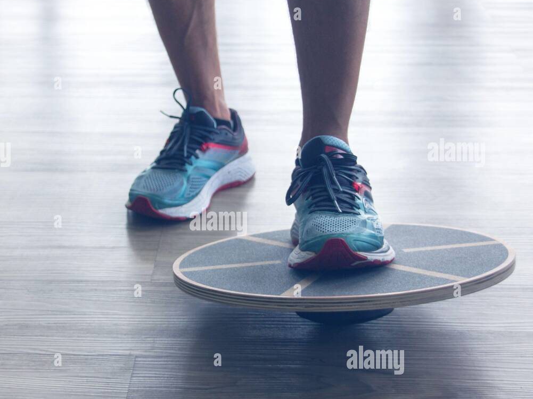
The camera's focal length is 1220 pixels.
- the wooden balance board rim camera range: 1.29 metres.
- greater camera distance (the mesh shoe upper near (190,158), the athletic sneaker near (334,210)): The mesh shoe upper.
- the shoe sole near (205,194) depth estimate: 1.72 metres.
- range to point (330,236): 1.37 metres.
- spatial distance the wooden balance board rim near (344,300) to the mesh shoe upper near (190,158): 0.50 metres.
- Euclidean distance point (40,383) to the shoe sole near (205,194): 0.49 metres.
